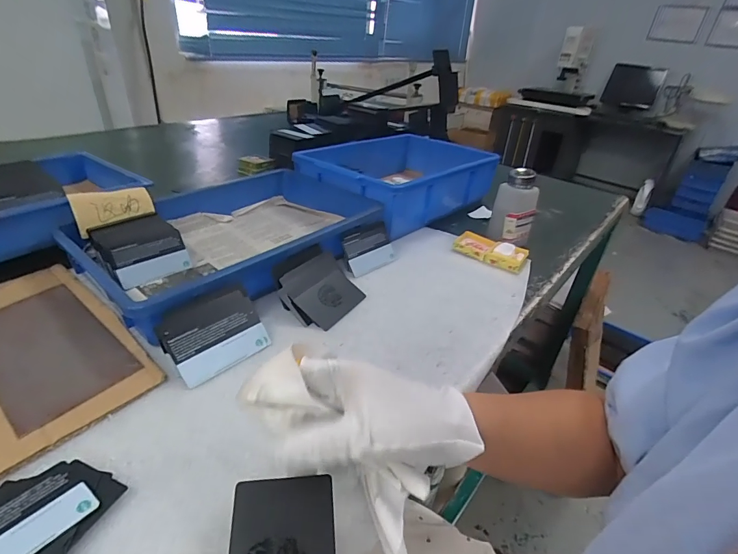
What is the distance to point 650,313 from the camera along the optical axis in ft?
5.98

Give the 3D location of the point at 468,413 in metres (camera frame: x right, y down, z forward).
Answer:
(0.064, 0.088, 0.251)

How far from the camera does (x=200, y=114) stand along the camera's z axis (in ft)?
6.95

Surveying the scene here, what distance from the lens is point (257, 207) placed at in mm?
674

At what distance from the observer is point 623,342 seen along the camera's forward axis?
150.0 cm

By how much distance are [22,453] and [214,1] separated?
197.9 centimetres

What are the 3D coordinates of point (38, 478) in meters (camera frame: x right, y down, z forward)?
(-0.230, 0.140, 0.270)

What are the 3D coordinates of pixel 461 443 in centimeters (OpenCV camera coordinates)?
(5.9, 10.5, 24.5)

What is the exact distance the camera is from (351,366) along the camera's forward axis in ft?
0.83

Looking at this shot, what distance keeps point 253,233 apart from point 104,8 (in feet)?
4.65

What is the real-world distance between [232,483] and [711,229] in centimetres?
267.4

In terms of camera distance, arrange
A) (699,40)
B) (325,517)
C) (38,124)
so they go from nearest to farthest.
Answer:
1. (325,517)
2. (38,124)
3. (699,40)

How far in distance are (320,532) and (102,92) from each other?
1518 millimetres

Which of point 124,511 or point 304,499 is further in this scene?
point 124,511

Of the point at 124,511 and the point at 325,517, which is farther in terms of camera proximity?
the point at 124,511

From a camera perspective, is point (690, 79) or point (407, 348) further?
point (690, 79)

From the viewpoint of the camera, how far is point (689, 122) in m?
2.12

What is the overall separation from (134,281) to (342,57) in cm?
227.7

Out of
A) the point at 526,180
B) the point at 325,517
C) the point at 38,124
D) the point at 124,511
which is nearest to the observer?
the point at 325,517

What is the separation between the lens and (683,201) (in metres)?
2.24

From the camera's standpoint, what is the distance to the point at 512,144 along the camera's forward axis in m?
2.65

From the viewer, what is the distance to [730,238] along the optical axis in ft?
6.70

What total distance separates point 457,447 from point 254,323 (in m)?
0.25
